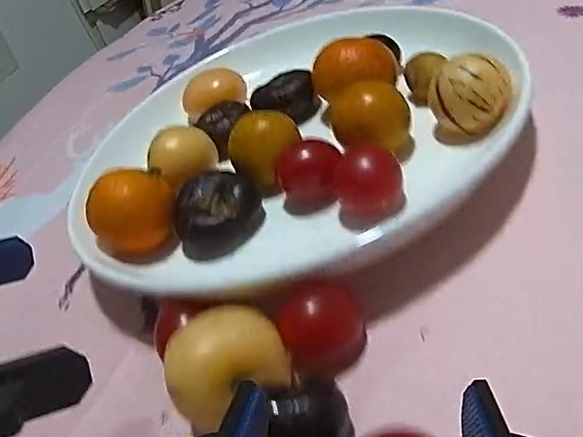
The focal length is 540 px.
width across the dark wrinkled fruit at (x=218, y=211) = 0.04 m
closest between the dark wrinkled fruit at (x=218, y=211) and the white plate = The dark wrinkled fruit
